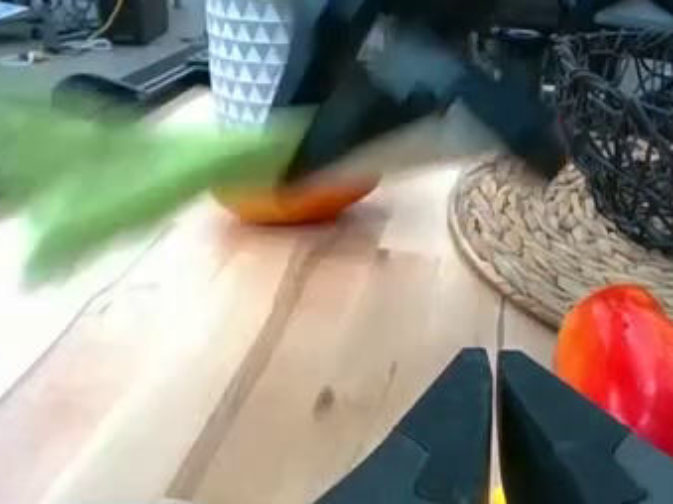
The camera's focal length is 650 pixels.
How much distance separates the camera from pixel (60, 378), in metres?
0.327 metres.
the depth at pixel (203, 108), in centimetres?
Its depth is about 74.4 centimetres.
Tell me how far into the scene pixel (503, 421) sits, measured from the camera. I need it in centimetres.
Somewhere near 9.1 centimetres.
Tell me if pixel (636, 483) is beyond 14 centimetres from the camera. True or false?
false
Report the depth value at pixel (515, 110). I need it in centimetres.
Around 21.5 centimetres.
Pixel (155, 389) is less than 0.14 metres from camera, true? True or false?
false
